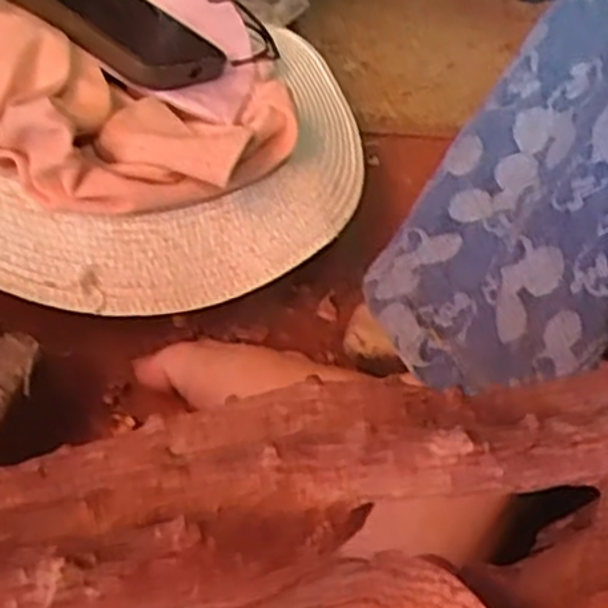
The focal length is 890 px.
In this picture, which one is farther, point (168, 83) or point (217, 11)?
point (217, 11)

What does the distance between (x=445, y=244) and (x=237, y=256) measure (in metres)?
0.112

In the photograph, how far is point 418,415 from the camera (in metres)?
0.174

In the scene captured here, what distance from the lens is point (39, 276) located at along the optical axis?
1.365 ft

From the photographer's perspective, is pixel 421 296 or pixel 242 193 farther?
pixel 242 193

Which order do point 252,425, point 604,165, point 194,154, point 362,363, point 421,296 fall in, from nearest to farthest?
point 252,425, point 604,165, point 421,296, point 194,154, point 362,363

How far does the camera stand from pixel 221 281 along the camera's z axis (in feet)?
1.475

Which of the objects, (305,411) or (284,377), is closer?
(305,411)

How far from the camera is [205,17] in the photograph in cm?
53.4

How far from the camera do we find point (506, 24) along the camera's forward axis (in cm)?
80.3

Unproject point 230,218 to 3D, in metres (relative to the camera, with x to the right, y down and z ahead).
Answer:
(-0.038, -0.044, 0.463)

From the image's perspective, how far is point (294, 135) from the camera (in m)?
0.486

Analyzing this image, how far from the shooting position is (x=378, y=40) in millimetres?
773

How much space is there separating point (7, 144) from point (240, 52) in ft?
0.553

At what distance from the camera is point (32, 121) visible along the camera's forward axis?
1.328ft

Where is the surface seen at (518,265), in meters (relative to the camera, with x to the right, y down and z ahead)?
(0.089, -0.016, 0.369)

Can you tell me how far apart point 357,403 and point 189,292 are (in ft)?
0.918

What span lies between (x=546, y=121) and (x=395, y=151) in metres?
0.268

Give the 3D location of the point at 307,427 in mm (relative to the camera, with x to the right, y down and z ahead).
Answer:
(1, 24, 170)

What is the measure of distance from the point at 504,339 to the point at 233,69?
0.253 meters

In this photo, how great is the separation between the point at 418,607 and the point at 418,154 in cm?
54.3

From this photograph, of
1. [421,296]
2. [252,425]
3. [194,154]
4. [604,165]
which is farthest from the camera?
[194,154]

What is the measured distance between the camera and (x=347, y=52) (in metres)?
0.754
